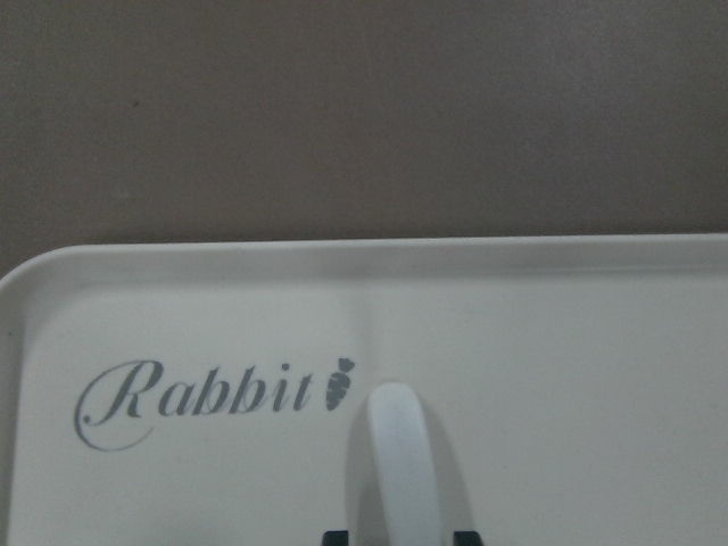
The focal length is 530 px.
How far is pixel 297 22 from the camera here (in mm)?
201

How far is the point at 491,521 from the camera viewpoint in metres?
0.166

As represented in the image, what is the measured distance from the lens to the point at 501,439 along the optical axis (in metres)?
0.172

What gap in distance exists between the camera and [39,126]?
0.185m

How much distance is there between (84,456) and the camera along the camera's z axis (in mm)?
162

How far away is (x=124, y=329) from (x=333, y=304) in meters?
0.068

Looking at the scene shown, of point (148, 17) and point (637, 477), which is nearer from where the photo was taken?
point (637, 477)

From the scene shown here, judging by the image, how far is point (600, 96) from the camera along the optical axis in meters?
0.203

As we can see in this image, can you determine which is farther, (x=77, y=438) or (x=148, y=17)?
(x=148, y=17)

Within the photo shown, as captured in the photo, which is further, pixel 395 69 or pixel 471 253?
pixel 395 69

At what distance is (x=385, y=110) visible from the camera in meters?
0.195

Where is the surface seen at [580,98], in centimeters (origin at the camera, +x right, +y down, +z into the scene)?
(8.3, -6.8, 20.3)

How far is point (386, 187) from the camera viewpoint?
0.621 feet

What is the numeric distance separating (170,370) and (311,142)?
92mm

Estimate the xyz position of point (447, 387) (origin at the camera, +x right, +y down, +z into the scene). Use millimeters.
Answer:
(27, 37, 174)

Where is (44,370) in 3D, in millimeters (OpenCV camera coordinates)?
(-101, 30, 166)

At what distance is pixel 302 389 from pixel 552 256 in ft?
0.313

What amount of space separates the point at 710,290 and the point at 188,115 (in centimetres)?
19.7

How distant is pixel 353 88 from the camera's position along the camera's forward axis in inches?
7.74

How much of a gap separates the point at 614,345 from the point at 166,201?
162 millimetres

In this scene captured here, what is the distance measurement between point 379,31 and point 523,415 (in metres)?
0.150
